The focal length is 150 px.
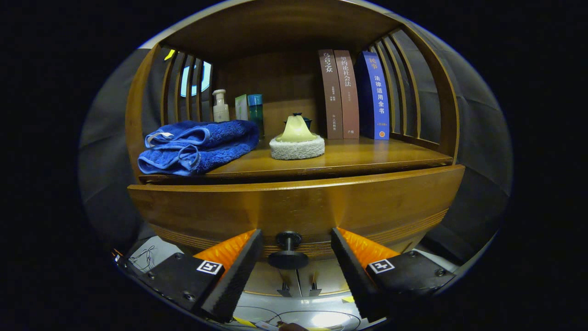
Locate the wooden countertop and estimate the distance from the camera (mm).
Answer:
(367,158), 164 mm

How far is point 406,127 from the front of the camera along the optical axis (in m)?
0.27

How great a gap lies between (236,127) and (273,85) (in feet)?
1.05

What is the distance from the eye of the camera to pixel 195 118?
0.33 meters

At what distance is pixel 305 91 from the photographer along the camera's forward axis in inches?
16.60

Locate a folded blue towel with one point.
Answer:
[198, 144]

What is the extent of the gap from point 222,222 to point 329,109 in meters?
0.31

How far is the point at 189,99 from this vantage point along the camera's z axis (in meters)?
0.28

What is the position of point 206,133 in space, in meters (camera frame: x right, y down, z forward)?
(-0.109, -0.053, 0.150)

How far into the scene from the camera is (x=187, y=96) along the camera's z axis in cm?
26.9

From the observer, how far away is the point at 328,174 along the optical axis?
14.7 centimetres

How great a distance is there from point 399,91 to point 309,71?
0.30m

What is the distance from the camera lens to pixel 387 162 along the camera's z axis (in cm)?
14.8

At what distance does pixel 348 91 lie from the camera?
279mm

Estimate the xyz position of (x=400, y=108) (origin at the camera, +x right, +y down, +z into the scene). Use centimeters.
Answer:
(24.4, -17.0, 26.3)

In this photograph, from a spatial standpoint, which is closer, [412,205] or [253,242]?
[253,242]

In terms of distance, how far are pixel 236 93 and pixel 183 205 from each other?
46.7 cm

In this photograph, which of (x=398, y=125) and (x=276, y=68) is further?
(x=276, y=68)

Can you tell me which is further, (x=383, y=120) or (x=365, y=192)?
(x=383, y=120)
